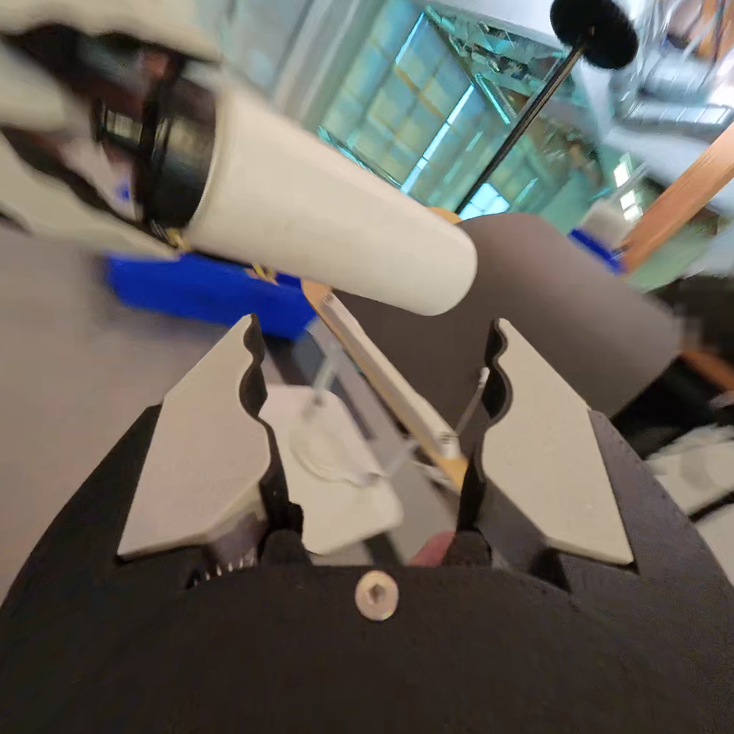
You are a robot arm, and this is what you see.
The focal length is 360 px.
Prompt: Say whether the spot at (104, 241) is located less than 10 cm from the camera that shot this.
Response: No.

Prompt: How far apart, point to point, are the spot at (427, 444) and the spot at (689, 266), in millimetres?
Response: 3957 mm.

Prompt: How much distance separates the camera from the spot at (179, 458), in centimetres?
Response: 8 cm.

